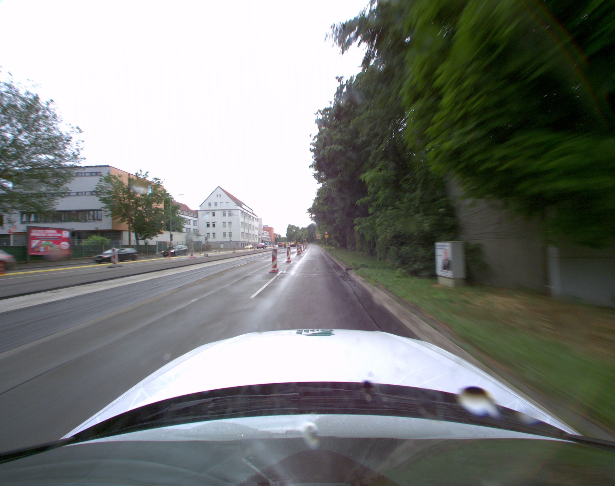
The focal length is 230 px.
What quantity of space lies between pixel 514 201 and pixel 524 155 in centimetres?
219

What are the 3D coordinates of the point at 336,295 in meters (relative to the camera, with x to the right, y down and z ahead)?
(0.72, 1.56, 6.78)

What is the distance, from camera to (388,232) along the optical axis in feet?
31.6

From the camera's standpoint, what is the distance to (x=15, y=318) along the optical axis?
16.6 feet

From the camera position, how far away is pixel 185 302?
6.20 m

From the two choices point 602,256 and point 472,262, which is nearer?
point 602,256

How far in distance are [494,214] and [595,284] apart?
104 inches

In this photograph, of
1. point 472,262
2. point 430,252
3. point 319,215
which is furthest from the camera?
point 319,215

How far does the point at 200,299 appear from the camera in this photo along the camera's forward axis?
6.48 meters

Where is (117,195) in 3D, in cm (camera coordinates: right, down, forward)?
(-2861, -670, 3382)

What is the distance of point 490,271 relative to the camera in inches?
281

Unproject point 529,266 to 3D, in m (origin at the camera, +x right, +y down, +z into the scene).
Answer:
(6.03, 0.68, 6.37)

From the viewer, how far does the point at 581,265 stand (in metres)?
5.43

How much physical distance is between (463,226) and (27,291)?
1499 cm

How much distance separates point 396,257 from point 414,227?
5.28 feet

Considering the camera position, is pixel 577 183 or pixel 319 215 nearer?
pixel 577 183

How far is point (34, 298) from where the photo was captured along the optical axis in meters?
7.02

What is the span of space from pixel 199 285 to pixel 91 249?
2952 cm

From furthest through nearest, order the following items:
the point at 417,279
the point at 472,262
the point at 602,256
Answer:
the point at 417,279
the point at 472,262
the point at 602,256

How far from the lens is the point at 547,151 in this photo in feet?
10.7

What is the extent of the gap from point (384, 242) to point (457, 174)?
5.13m

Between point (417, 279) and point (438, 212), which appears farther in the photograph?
point (438, 212)

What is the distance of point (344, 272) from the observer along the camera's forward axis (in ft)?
36.9
